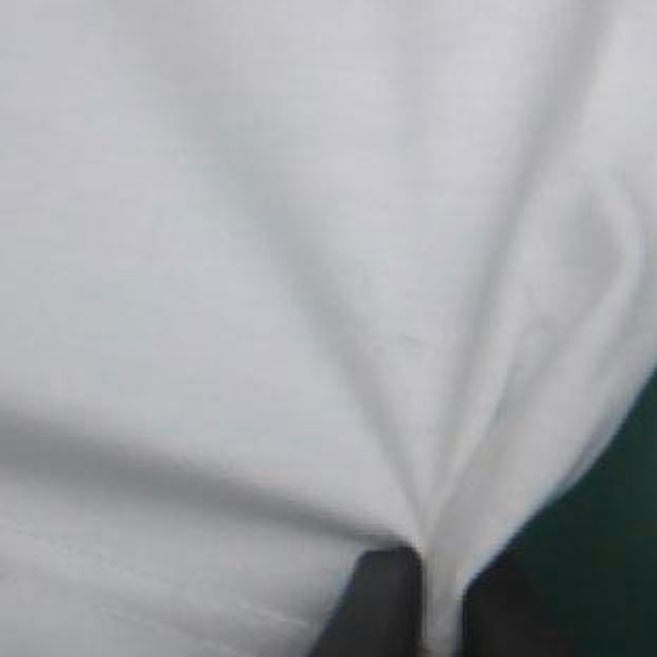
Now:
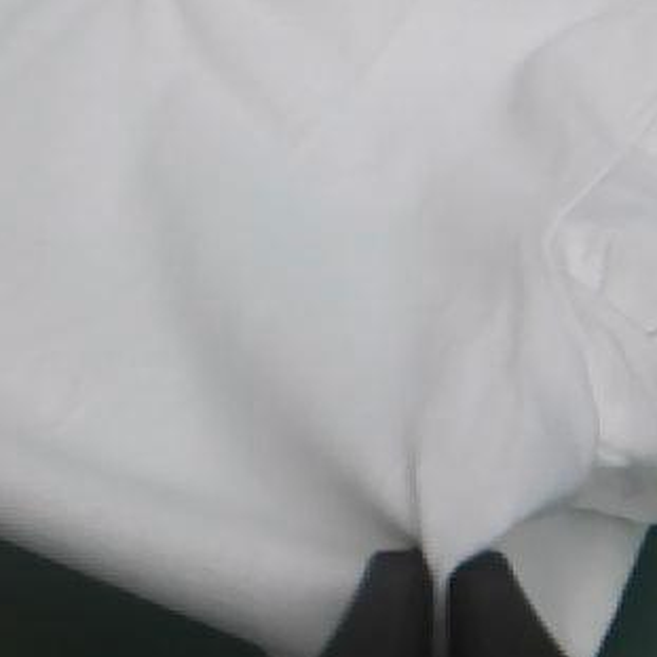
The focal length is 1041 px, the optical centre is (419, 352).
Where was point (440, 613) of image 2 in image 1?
on the gripper
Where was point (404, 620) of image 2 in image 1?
on the gripper
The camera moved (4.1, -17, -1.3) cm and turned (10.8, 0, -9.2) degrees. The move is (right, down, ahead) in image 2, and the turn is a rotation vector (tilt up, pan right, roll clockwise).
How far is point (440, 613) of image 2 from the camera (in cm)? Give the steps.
Match in image 1: it moves with the camera, so can't triangulate
Depth by eye ≈ 10.8 cm
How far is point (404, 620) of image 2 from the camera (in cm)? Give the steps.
Match in image 1: it moves with the camera, so can't triangulate
Depth by eye ≈ 10.0 cm
